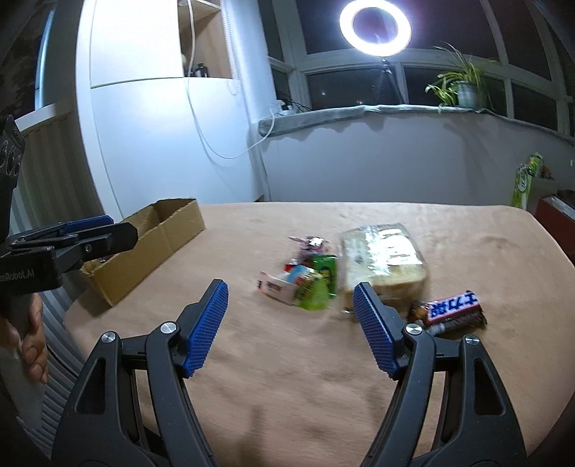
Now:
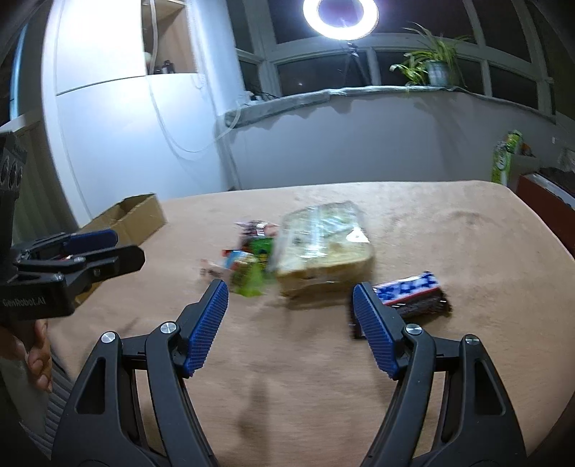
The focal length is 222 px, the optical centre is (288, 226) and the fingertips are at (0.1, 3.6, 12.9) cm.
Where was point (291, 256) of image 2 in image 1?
[357, 274]
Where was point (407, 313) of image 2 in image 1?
[454, 326]
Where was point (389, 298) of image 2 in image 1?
[441, 313]
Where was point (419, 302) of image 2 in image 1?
[464, 316]
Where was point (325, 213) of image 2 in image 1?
[381, 234]
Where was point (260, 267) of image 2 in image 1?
[324, 283]
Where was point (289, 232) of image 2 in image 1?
[350, 251]
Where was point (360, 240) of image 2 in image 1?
[416, 262]
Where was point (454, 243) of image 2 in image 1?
[486, 265]
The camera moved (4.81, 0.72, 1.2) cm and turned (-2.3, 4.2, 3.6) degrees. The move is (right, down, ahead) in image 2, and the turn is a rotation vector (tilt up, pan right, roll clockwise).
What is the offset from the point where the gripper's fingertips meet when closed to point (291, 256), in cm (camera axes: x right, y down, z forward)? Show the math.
In image 1: (357, 274)
Lens distortion: too large to triangulate
Depth ≈ 18.7 cm
Right of the camera = (x − centre x) × depth ÷ focal length = (291 − 288) × 18.7 ÷ 222 = 0.3 cm
Down from the camera = (y − centre y) × depth ÷ focal length = (256 − 226) × 18.7 ÷ 222 = 2.5 cm
Offset = (right, down, depth) − fingertips = (0.3, 2.5, 18.7) − (0.1, 3.6, 12.9) = (0.2, -1.1, 5.8) cm
If I closed now, would that point be between the fingertips? no
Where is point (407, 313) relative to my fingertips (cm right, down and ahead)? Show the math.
In image 1: (454, 326)
Lens distortion: too large to triangulate
Depth ≈ 12.5 cm
Right of the camera ≈ 8.0 cm
Down from the camera ≈ 5.8 cm
Offset = (right, down, depth) − fingertips = (8.0, 5.8, 12.5) − (0.1, 3.6, 12.9) = (7.9, 2.2, -0.4) cm
If I closed now, would that point be between the fingertips? no
